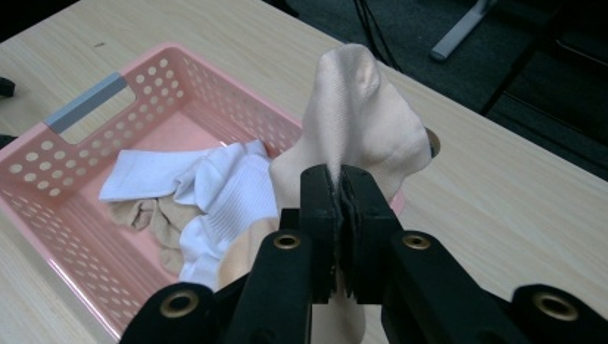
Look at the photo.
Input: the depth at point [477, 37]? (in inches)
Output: 53.6
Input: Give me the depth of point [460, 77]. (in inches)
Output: 49.4
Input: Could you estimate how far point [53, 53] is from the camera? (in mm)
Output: 448
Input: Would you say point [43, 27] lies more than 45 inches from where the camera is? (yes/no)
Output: No
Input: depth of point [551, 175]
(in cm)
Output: 35.7
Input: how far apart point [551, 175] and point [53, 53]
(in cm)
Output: 66.1
